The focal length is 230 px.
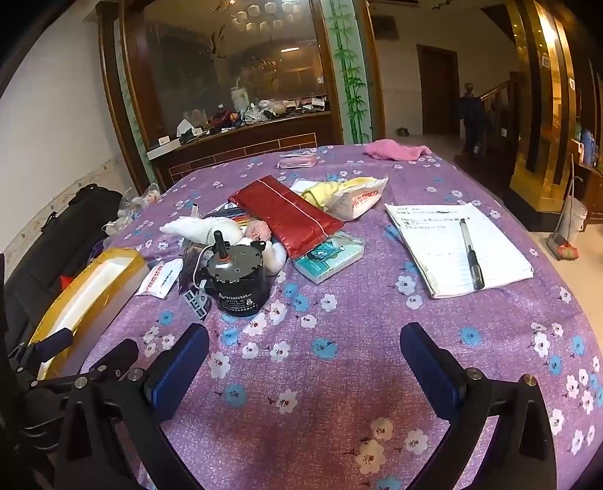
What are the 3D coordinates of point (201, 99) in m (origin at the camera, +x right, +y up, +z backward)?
(-0.687, 1.034, -1.154)

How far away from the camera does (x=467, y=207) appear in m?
0.287

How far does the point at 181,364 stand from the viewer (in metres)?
0.071

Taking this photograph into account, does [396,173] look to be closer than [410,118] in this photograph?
Yes

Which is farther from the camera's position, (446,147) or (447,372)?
(446,147)

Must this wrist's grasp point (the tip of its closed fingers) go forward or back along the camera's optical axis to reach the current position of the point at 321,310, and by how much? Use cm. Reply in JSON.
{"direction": "forward", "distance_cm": 7.2}

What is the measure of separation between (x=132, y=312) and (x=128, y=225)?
365 mm

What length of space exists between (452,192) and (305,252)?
0.296 meters

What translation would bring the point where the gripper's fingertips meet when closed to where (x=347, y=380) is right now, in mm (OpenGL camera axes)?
(29, -51, -19)

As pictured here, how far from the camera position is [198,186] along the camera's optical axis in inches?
22.78

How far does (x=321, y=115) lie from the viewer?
1056mm

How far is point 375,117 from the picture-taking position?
3.642 feet

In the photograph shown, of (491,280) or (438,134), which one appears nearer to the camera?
(491,280)

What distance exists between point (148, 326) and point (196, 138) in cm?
131.4

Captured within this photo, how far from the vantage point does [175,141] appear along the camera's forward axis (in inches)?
45.65

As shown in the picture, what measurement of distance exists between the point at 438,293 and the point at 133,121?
194.8cm

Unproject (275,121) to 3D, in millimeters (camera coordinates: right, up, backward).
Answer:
(-159, 710, -1063)

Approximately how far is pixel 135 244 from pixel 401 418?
19.33 inches

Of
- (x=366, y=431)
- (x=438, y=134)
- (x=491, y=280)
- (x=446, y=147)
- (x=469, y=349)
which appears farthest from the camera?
(x=438, y=134)

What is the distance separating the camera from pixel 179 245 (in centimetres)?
33.0

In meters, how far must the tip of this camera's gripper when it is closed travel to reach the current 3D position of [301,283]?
0.102

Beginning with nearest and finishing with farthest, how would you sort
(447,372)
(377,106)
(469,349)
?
(447,372), (469,349), (377,106)

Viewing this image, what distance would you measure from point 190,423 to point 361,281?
0.198 m

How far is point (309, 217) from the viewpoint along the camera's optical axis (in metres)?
0.265

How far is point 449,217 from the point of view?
273 mm

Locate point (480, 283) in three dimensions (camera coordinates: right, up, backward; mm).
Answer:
(165, -25, -174)

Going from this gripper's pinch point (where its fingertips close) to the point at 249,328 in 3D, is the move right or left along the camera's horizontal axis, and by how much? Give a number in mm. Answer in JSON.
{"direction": "left", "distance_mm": 52}
